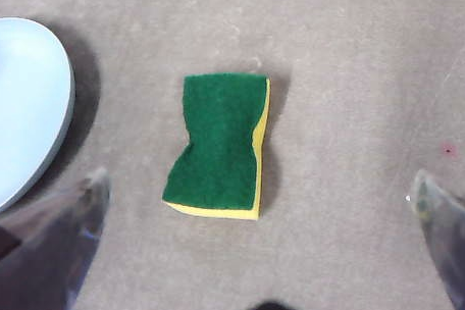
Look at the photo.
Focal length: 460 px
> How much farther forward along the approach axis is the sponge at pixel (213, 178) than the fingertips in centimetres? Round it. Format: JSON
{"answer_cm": 16}
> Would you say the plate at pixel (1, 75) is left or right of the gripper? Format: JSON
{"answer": "left"}
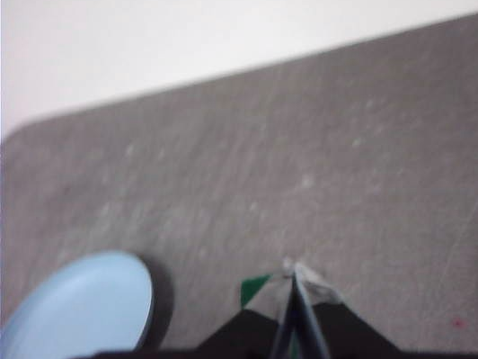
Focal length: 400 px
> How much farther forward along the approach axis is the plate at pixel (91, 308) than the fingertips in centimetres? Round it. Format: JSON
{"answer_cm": 28}
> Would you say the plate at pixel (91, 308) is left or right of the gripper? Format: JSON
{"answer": "left"}
